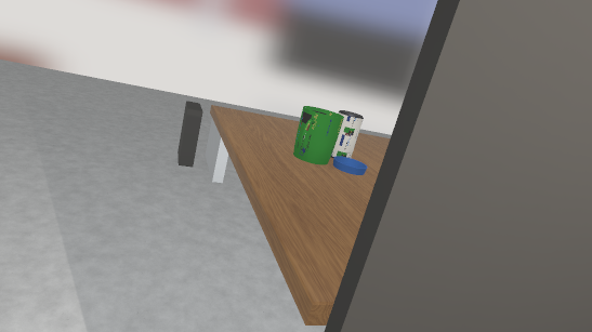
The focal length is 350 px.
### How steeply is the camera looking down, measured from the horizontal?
Roughly 16 degrees.

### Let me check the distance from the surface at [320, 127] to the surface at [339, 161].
Roughly 0.132 m.

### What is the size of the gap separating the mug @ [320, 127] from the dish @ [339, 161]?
Roughly 0.008 m.

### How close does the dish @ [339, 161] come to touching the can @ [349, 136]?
Roughly 0.019 m.

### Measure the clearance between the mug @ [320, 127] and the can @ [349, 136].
Roughly 0.030 m.

